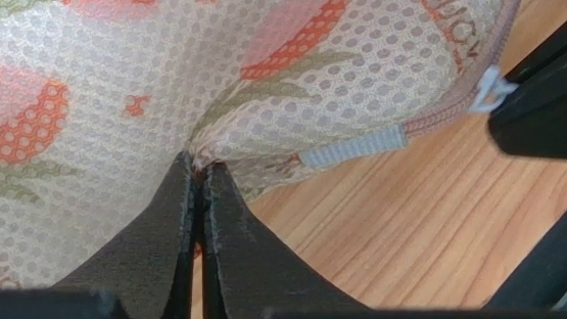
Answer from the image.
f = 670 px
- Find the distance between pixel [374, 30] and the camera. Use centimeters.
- 13.3 cm
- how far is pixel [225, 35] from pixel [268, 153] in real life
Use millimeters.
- 32 mm
